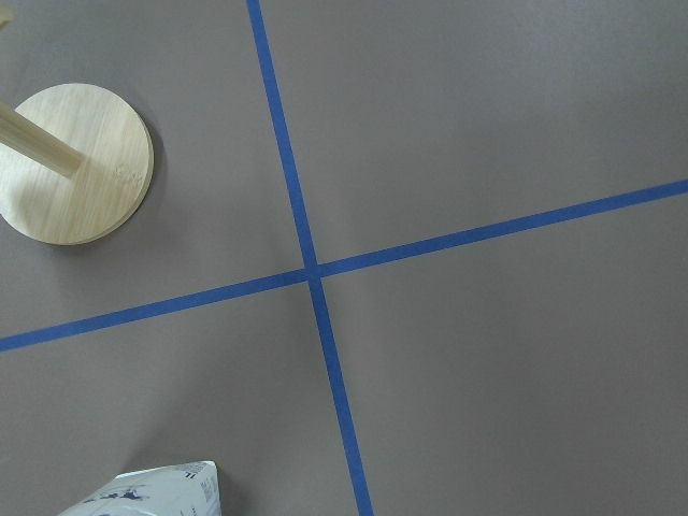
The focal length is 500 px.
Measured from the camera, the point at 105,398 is 37 cm away.
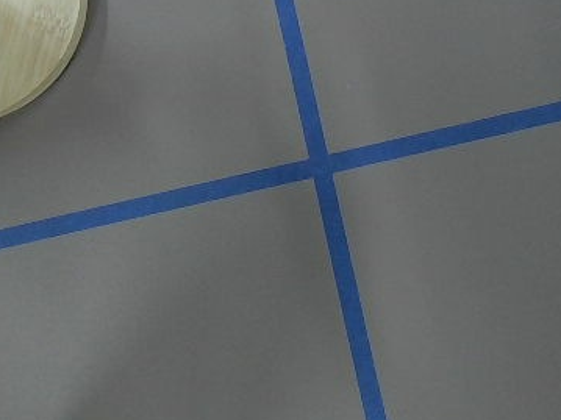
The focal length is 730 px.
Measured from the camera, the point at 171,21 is 39 cm away.
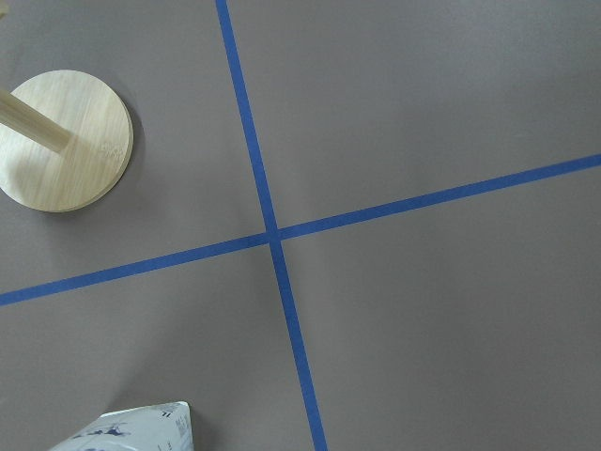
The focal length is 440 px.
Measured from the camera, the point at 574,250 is 36 cm away.
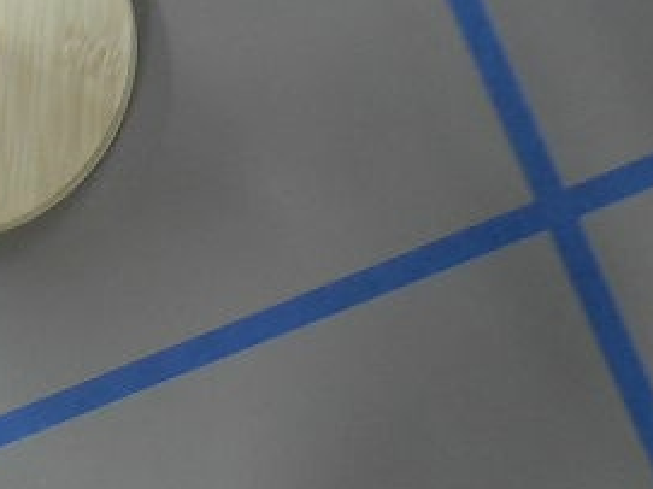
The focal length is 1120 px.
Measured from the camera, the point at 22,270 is 37 cm away.
